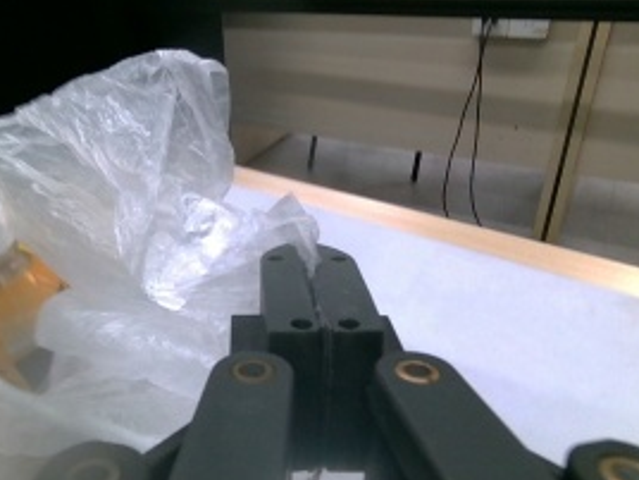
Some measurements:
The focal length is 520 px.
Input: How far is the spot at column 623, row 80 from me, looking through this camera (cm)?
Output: 131.3 cm.
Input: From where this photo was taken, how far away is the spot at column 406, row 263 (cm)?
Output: 43.5 cm.
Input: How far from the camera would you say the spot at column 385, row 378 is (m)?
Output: 0.072 m.
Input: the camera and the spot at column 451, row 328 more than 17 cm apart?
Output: Yes.
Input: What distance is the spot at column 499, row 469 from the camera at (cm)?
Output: 5.6 cm.
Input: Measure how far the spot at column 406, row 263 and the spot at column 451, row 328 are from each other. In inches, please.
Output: 3.1 in.
